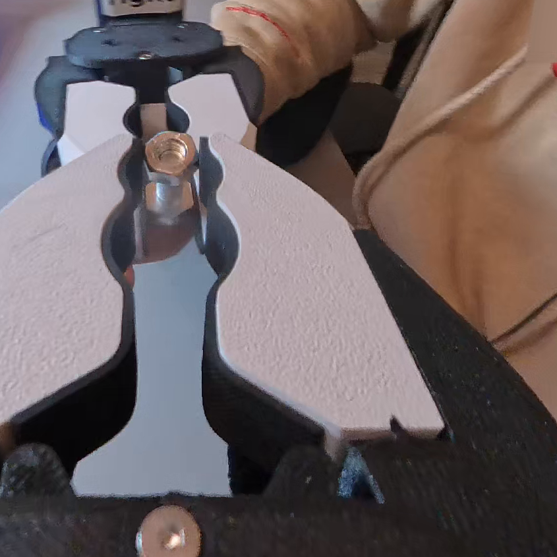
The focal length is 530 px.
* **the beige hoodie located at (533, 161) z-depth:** 30 cm
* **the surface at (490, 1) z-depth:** 30 cm
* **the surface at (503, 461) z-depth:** 7 cm
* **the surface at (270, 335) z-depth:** 8 cm
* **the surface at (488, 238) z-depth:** 33 cm
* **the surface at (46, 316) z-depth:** 7 cm
